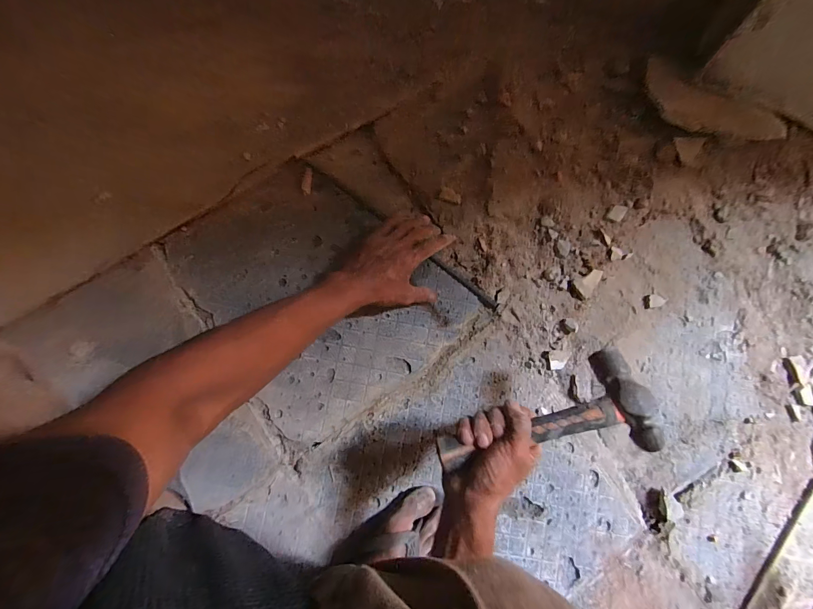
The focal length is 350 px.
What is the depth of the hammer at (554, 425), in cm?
39.6
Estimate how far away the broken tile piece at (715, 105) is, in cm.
61.4
